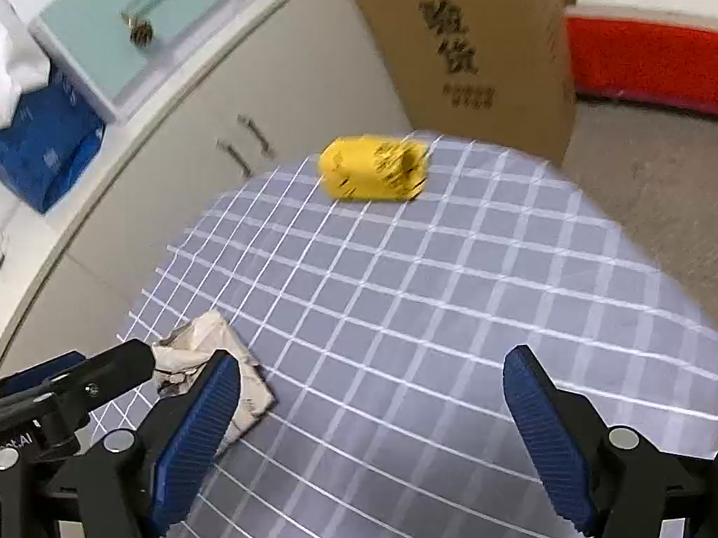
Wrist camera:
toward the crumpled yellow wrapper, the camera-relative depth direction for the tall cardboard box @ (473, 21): closer
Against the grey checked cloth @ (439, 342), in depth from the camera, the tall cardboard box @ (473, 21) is farther.
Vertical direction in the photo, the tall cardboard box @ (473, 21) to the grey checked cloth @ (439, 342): down.
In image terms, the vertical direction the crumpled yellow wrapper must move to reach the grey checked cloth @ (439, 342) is down.
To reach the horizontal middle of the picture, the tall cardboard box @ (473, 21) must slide left.
